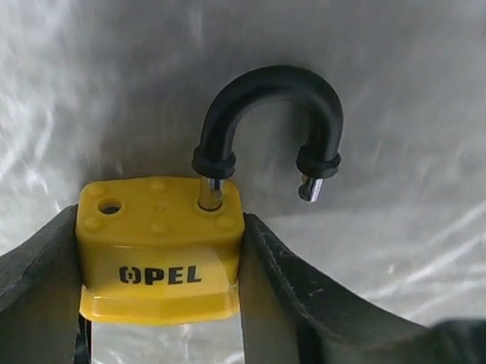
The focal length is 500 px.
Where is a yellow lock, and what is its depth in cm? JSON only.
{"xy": [159, 258], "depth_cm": 12.7}
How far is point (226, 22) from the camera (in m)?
0.108
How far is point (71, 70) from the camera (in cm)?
12.0
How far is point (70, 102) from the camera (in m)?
0.127
